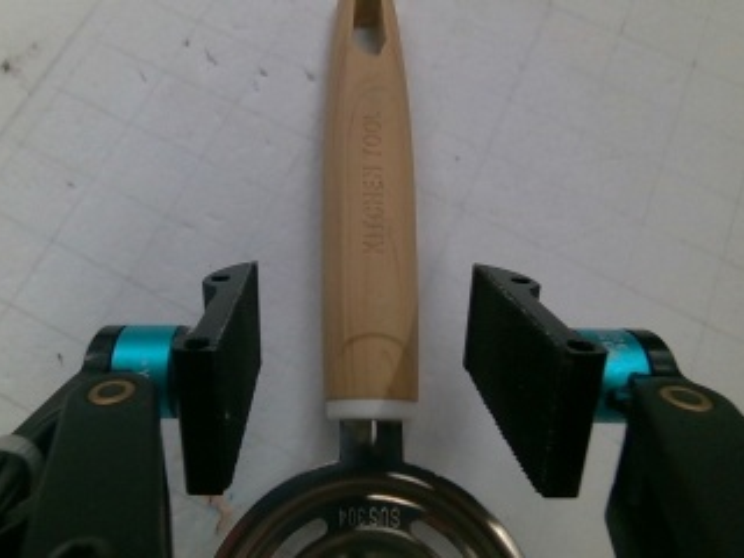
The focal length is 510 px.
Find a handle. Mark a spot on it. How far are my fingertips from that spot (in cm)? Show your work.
Where the fingertips would meet: at (359, 312), depth ≈ 11.4 cm
Handle: at (368, 191), depth ≈ 12.1 cm
Forward = object depth - fingertip depth = 12.1 - 11.4 = 0.7 cm
Right of the fingertips ≈ 0.3 cm
Down from the fingertips ≈ -2.8 cm
Distance = √(forward² + right² + down²) = √(0.7² + 0.3² + (-2.8)²) = 2.9 cm
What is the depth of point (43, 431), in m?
0.065
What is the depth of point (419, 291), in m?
0.133
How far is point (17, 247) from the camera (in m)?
0.132
